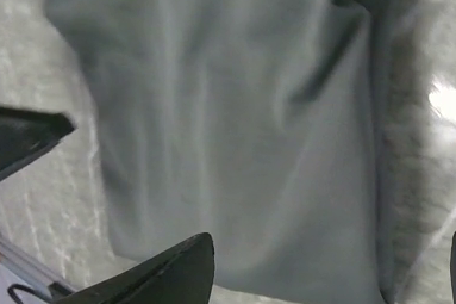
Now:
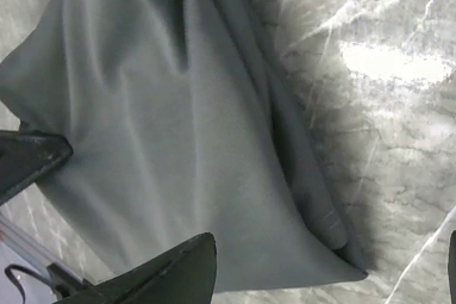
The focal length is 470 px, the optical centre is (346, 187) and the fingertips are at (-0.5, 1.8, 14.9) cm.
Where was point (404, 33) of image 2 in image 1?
[413, 58]
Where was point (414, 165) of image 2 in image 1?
[421, 171]
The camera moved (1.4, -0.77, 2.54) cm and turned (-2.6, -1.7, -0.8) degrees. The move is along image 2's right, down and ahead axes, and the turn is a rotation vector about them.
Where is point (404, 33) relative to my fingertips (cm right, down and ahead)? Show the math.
In image 1: (413, 58)
Lens distortion: small
Without the rotation = (413, 58) rotated by (2.6, 1.7, 0.8) degrees = (430, 35)
Parallax in x = 430 − 404 = 26 px
Pixels from centre = 430 − 346 = 84 px
Depth = (focal length × move right − pixels from centre × move ahead) ÷ parallax = (470 × 1.4 − 84 × 2.54) ÷ 26 = (658 − 213.36) ÷ 26 = 444.64 ÷ 26 = 17.1 cm
Right of the camera = (x − centre x) × depth ÷ focal length = (404 − 346) × 17.1 ÷ 470 = 2.1 cm
Down from the camera = (y − centre y) × depth ÷ focal length = (33 − 187) × 17.1 ÷ 470 = -5.6 cm
Offset = (right, down, depth) − fingertips = (2.1, -5.6, 17.1) − (-0.5, 1.8, 14.9) = (2.6, -7.4, 2.2) cm
If I closed now, would that point be between the fingertips? no
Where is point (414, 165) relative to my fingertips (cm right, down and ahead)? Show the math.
In image 1: (421, 171)
Lens distortion: small
Without the rotation = (421, 171) rotated by (2.6, 1.7, 0.8) degrees = (436, 151)
Parallax in x = 436 − 414 = 22 px
Pixels from centre = 436 − 346 = 90 px
Depth = (focal length × move right − pixels from centre × move ahead) ÷ parallax = (470 × 1.4 − 90 × 2.54) ÷ 22 = (658 − 228.6) ÷ 22 = 429.4 ÷ 22 = 19.5 cm
Right of the camera = (x − centre x) × depth ÷ focal length = (414 − 346) × 19.5 ÷ 470 = 2.8 cm
Down from the camera = (y − centre y) × depth ÷ focal length = (165 − 187) × 19.5 ÷ 470 = -0.9 cm
Offset = (right, down, depth) − fingertips = (2.8, -0.9, 19.5) − (-0.5, 1.8, 14.9) = (3.3, -2.7, 4.6) cm
If I closed now, would that point be between the fingertips? no
